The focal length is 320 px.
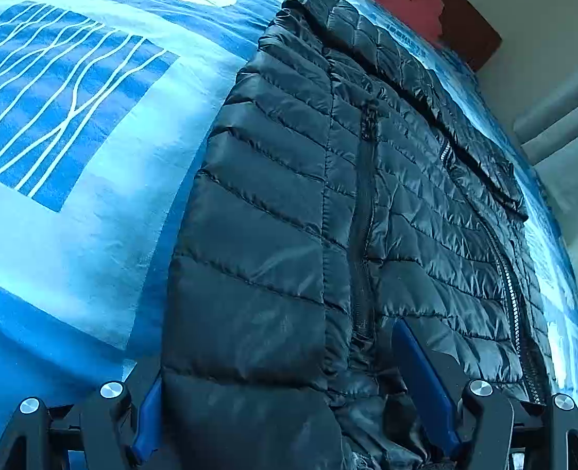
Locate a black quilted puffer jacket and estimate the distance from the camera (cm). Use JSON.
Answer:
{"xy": [345, 209], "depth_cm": 18.5}

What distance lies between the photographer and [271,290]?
0.129m

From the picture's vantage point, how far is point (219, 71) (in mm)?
199

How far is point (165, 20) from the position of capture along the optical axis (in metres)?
0.197

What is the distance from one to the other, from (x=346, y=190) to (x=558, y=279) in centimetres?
73.0

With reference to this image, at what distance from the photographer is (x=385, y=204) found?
0.674 feet

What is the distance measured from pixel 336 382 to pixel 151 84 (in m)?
0.185

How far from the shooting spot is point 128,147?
130mm

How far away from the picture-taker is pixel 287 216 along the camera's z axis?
155 millimetres

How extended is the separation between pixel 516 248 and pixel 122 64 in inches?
19.63

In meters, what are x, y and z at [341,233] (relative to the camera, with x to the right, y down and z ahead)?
(0.029, -0.001, 0.173)

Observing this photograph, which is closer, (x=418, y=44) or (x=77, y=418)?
(x=77, y=418)

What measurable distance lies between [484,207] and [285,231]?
1.040ft

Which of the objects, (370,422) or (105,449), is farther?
(370,422)

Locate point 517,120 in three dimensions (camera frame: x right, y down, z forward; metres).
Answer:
(0.960, -0.493, 1.017)

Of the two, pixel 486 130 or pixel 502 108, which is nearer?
pixel 486 130

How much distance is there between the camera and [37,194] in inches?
3.76

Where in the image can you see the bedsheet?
[11,219]

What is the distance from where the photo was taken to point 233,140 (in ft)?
0.512
